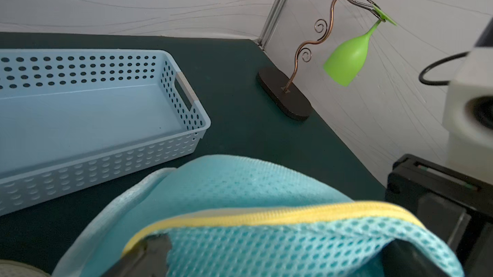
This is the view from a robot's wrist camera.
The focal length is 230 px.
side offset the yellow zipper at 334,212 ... Right 0.021 meters.
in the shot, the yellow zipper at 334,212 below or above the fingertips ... Above.
